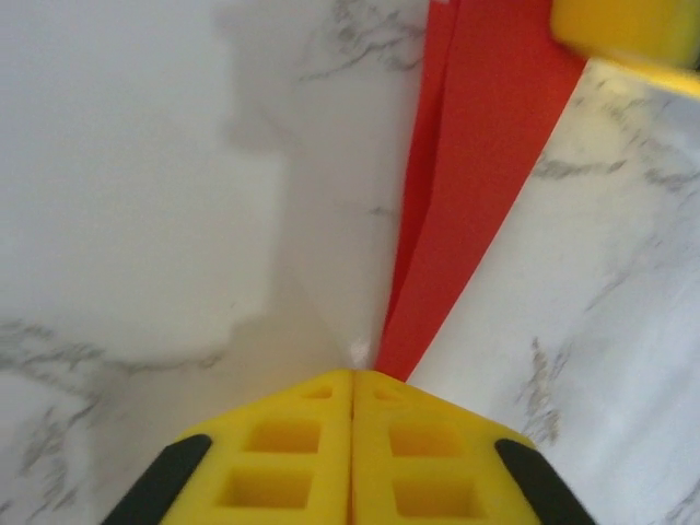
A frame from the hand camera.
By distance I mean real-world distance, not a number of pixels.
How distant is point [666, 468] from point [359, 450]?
My estimate is 155 millimeters.
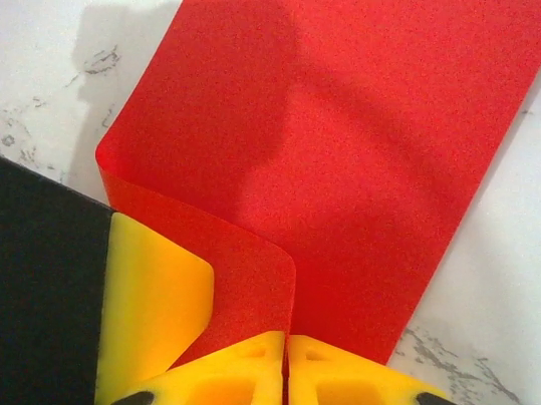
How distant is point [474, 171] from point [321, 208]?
My estimate is 36 millimeters.
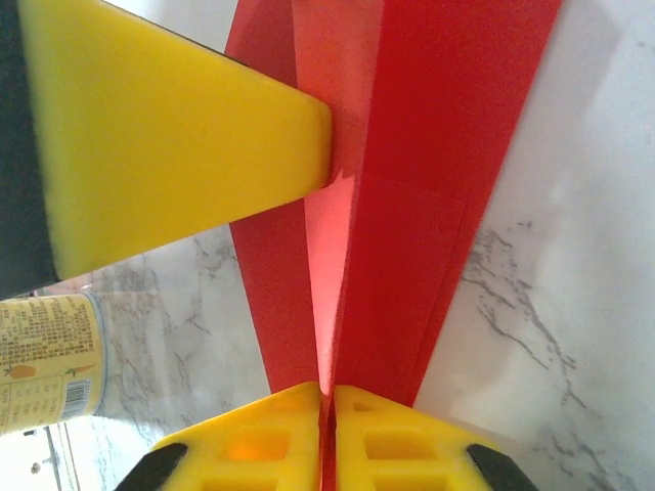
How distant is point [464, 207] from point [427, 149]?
My estimate is 14 millimeters.
